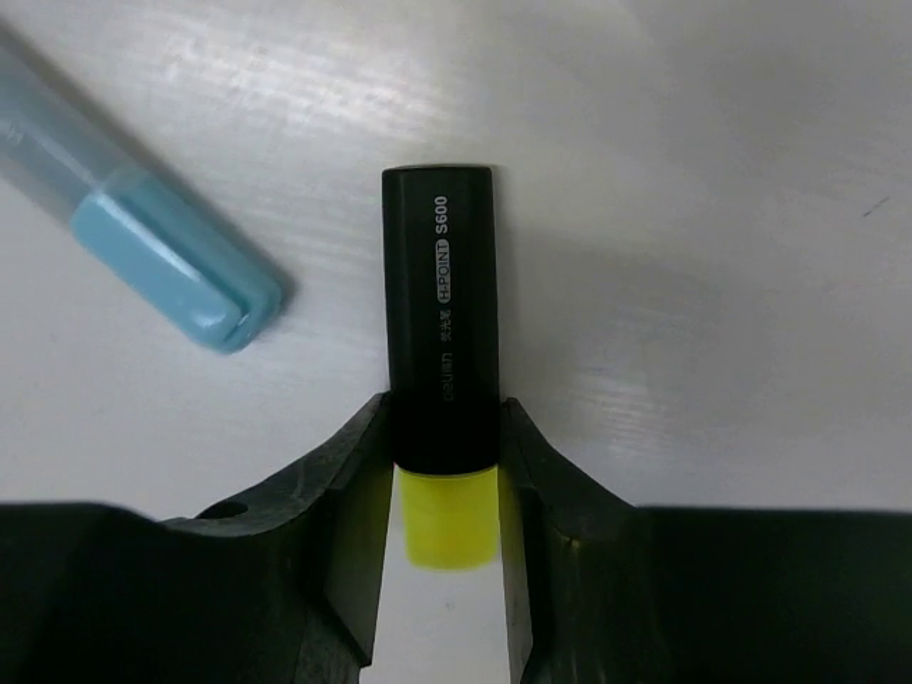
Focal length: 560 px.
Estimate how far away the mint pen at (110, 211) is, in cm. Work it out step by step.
True size ≈ 2.2 cm
Opposite edges: (83, 244), (147, 169)
Size in pixels = √((147 − 83)² + (244 − 169)²) = 99 px
Distance = focal length × true size / size in pixels = 560 × 2.2 / 99 = 12.4 cm
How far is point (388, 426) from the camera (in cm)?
12.9
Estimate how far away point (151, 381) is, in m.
0.15
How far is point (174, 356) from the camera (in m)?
0.15
